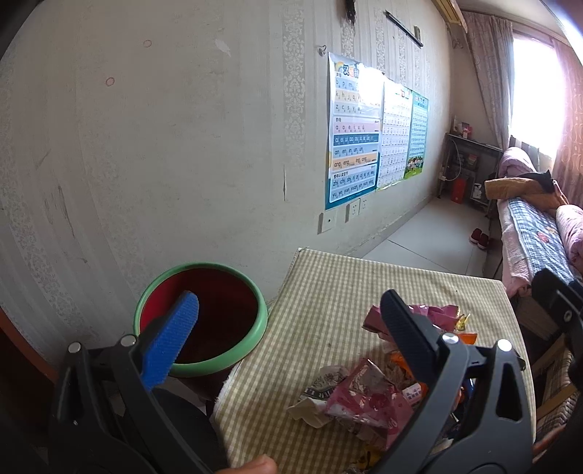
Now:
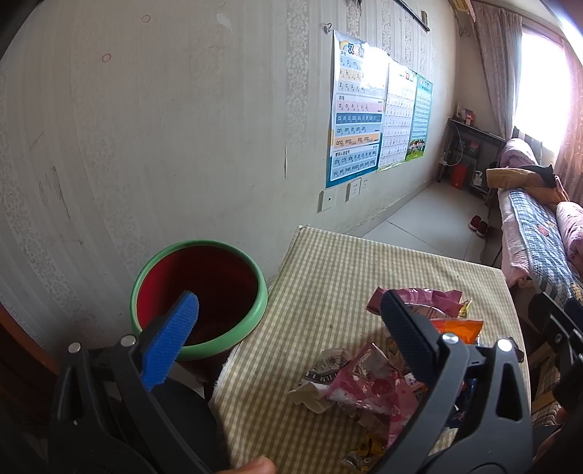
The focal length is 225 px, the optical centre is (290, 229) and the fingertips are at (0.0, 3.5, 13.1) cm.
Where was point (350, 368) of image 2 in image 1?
[347, 384]
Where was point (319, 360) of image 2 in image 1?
[318, 376]
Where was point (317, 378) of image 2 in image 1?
[315, 394]
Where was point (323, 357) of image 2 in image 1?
[321, 374]
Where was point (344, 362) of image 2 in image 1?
[341, 379]
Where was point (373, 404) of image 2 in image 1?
[370, 418]
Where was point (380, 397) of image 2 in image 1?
[378, 412]
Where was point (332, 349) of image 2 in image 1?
[331, 367]
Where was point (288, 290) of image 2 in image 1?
[288, 310]
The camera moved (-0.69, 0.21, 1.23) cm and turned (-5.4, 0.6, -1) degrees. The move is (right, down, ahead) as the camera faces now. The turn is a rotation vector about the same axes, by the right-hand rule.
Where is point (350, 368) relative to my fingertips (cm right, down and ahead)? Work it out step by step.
Match in image 1: (347, 384)
Lens distortion: too large to triangulate
Estimated depth ≈ 20.0 cm
Right of the camera ≈ 6.4 cm
Down from the camera ≈ 14.8 cm
Offset = (right, down, depth) − fingertips = (6.4, 14.8, 20.0) − (0.0, 3.5, 13.1) = (6.4, 11.3, 6.9) cm
Between the fingers? no
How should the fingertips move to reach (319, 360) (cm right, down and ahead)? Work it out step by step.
Match in image 1: (318, 376)
Lens distortion: too large to triangulate
Estimated depth ≈ 25.2 cm
Right of the camera ≈ 3.8 cm
Down from the camera ≈ 16.8 cm
Offset = (right, down, depth) − fingertips = (3.8, 16.8, 25.2) − (0.0, 3.5, 13.1) = (3.8, 13.3, 12.1) cm
Between the fingers? no
